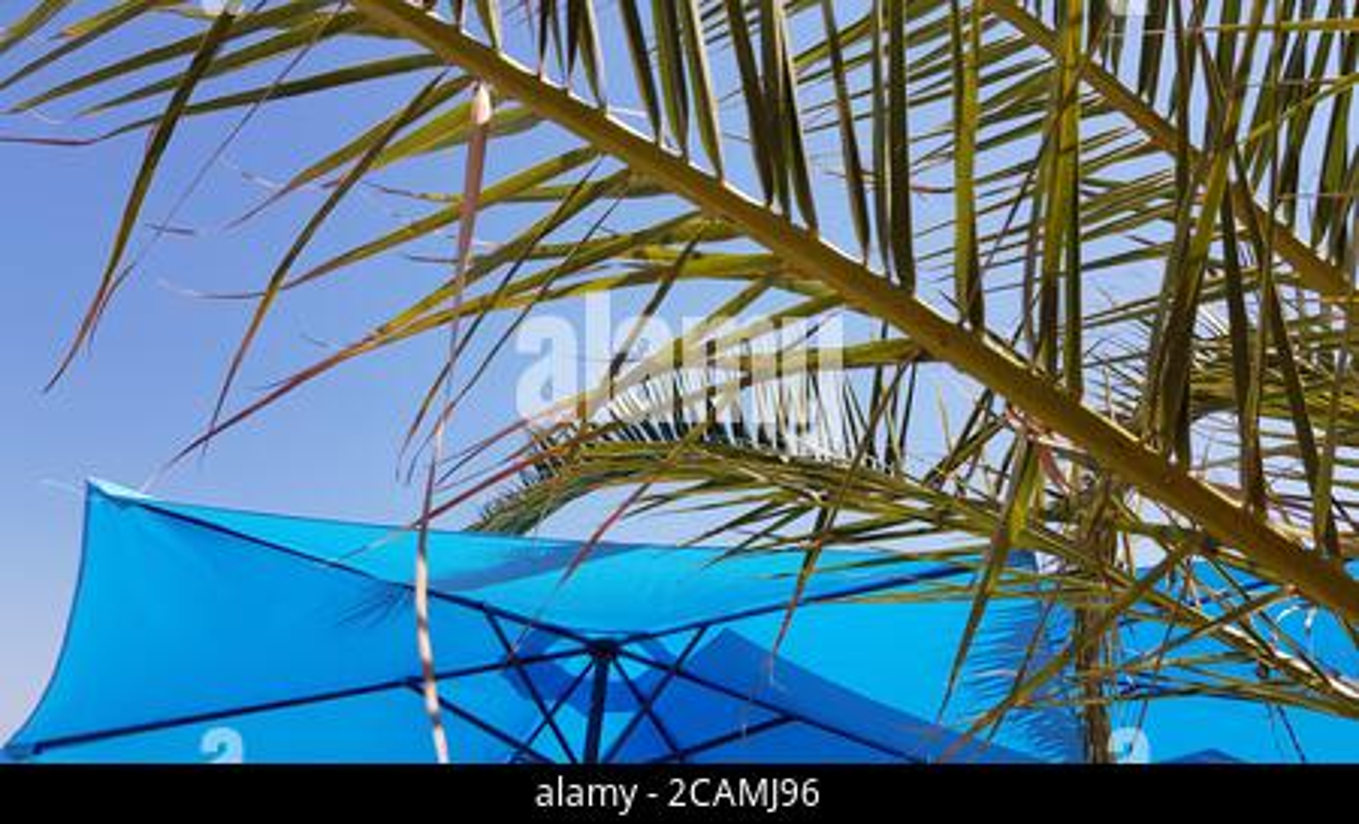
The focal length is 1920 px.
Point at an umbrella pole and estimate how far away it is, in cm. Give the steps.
Pixel: (599, 695)
Endpoints: (590, 762), (605, 644)
Span in pixels = √((605 − 590)² + (762 − 644)²) = 119 px
Physical span ≈ 28.0 cm
Depth = focal length × physical span / span in pixels = 1920 × 28.0 / 119 = 451.8 cm
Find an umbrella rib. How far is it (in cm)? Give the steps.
Pixel: (276, 704)
Endpoints: (16, 747), (584, 650)
Span in pixels = √((584 − 16)² + (747 − 650)²) = 576 px
Physical span ≈ 135.1 cm
Depth = focal length × physical span / span in pixels = 1920 × 135.1 / 576 = 450.3 cm
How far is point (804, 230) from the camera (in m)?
2.107
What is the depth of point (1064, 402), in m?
2.092
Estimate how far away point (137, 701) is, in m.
4.380
